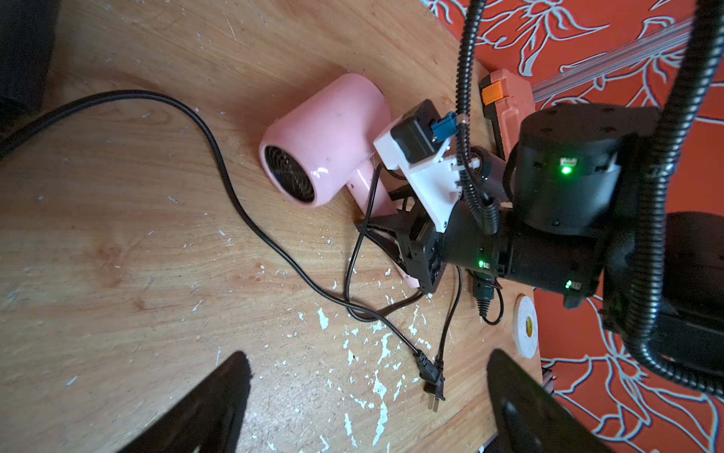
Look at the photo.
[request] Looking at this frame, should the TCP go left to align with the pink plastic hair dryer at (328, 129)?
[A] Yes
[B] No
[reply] A
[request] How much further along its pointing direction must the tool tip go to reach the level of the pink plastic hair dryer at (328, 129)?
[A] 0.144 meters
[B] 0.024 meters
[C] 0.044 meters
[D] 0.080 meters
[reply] A
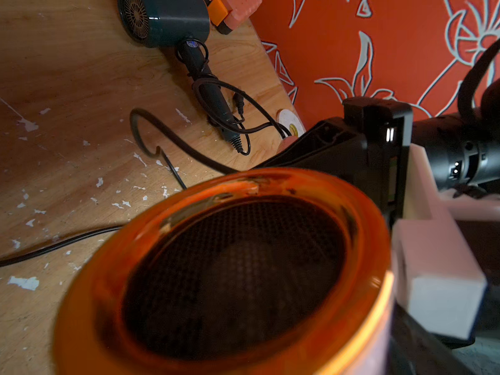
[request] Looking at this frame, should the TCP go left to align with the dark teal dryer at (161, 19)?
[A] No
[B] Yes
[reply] B
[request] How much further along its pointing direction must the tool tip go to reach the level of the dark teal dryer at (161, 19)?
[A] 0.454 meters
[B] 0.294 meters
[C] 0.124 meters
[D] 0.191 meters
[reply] B
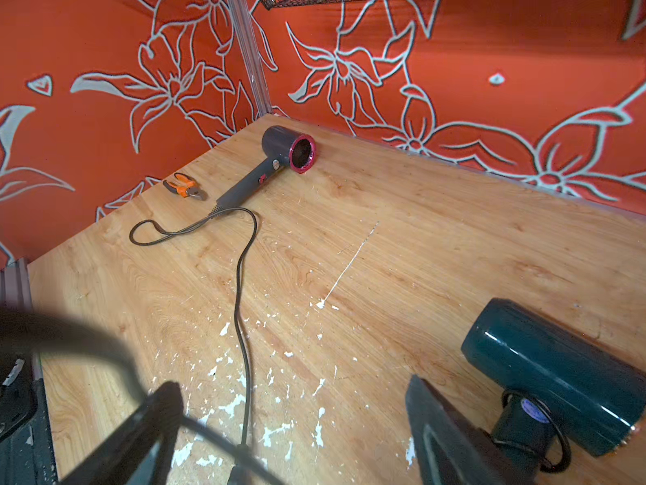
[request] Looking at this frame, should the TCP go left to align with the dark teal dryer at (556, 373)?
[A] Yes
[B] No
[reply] B
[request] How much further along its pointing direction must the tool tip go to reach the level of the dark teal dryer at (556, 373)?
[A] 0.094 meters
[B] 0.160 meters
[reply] A
